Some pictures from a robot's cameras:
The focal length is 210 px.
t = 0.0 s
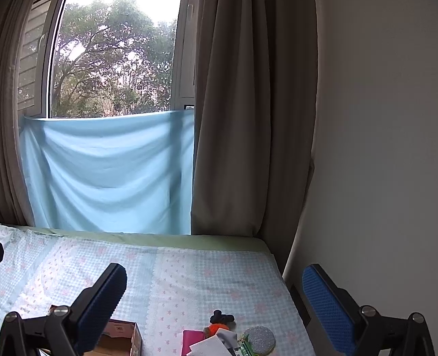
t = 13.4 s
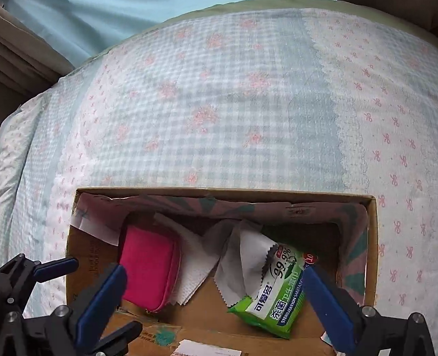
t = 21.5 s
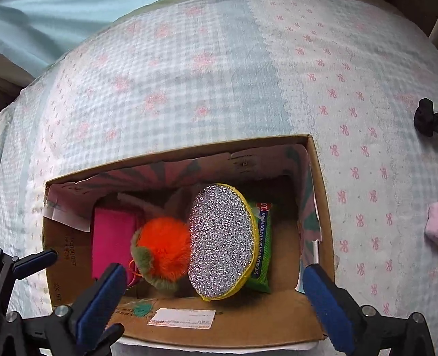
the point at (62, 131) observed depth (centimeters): 37
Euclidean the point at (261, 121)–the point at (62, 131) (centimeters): 42
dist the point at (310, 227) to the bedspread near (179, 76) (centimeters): 30
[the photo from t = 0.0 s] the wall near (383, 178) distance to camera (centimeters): 49
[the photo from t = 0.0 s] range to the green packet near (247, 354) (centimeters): 42
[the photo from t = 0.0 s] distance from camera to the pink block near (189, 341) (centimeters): 46
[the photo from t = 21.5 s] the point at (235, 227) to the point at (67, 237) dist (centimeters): 23
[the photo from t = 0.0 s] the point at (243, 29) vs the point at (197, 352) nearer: point at (197, 352)
